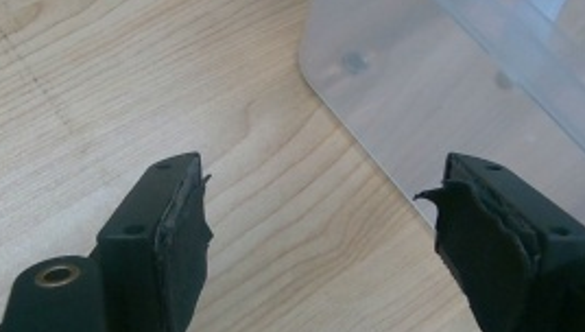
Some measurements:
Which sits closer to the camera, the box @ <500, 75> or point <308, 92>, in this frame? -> the box @ <500, 75>
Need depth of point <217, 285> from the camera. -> about 181 millimetres
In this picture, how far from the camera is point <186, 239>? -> about 89 millimetres
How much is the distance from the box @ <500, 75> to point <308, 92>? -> about 104 millimetres
